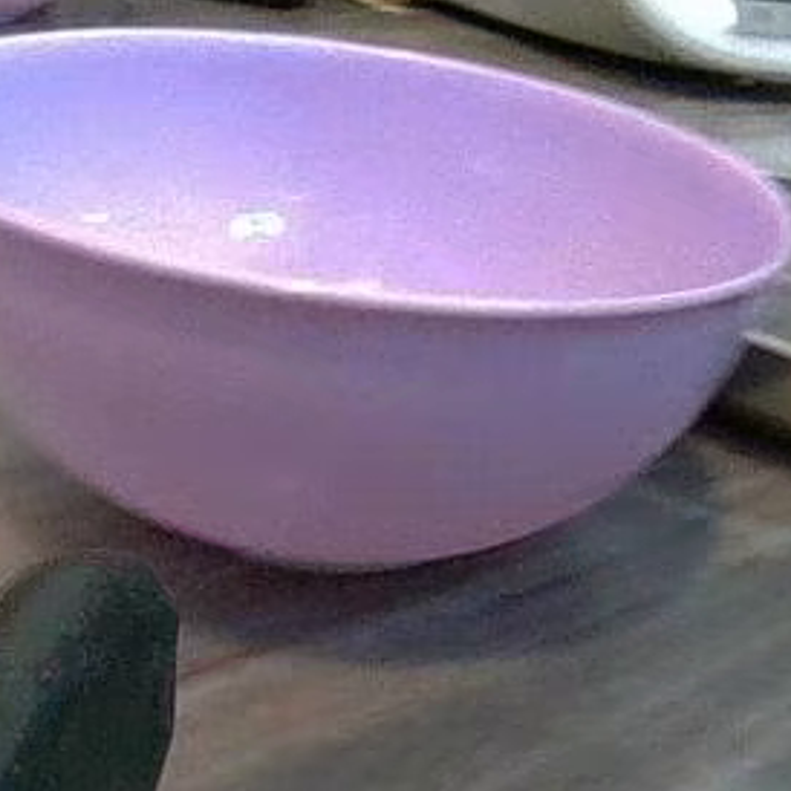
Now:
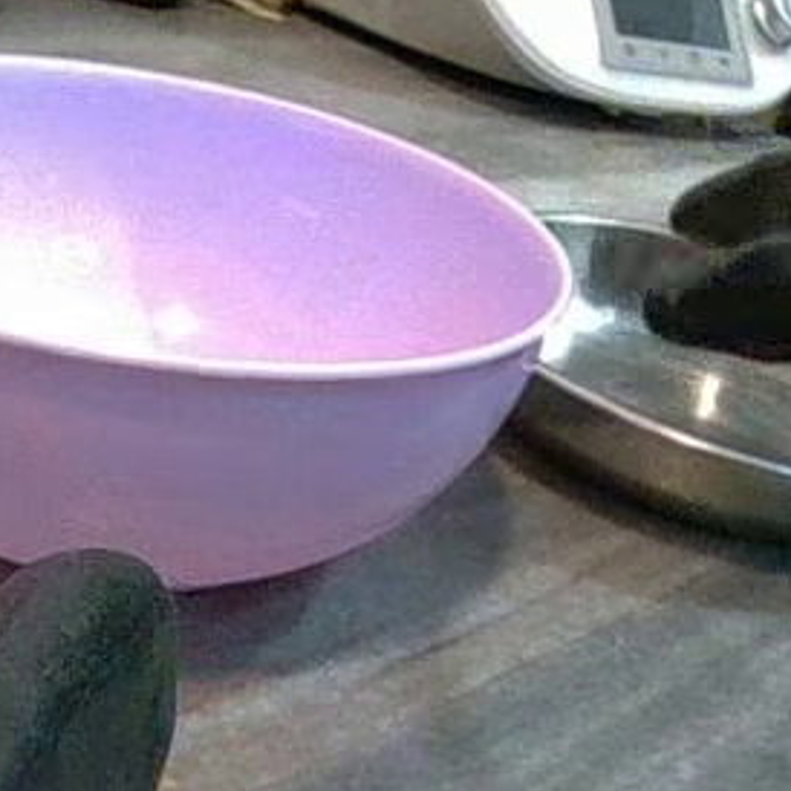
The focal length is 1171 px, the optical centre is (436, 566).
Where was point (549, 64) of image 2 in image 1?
[680, 36]
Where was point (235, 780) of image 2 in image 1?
[335, 709]
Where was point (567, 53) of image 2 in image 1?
[698, 23]
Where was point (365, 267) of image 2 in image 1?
[476, 207]
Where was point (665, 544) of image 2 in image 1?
out of view
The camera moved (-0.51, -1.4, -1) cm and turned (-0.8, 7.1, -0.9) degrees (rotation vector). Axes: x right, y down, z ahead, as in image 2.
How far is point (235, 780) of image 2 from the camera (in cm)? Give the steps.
In image 1: (335, 709)
Lens distortion: small
Corrected for the turn = (335, 709) rotated by (0.8, -7.1, 0.9) degrees = (185, 692)
Disparity in y = 692 − 780 = -88 px
Pixels from centre = 692 − 566 = 126 px
Depth = (focal length × move down − pixels from centre × move ahead) ÷ disparity = (1171 × (-1.4) − 126 × (-1)) ÷ (-88) = (-1639.4 − (-126)) ÷ (-88) = -1513.4 ÷ (-88) = 17.2 cm
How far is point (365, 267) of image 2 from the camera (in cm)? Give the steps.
In image 1: (476, 207)
Lens distortion: small
Corrected for the turn = (476, 207) rotated by (0.8, -7.1, 0.9) degrees = (336, 187)
Disparity in y = 187 − 267 = -80 px
Pixels from centre = 187 − 566 = -379 px
Depth = (focal length × move down − pixels from centre × move ahead) ÷ disparity = (1171 × (-1.4) − (-379) × (-1)) ÷ (-80) = (-1639.4 − 379) ÷ (-80) = -2018.4 ÷ (-80) = 25.2 cm
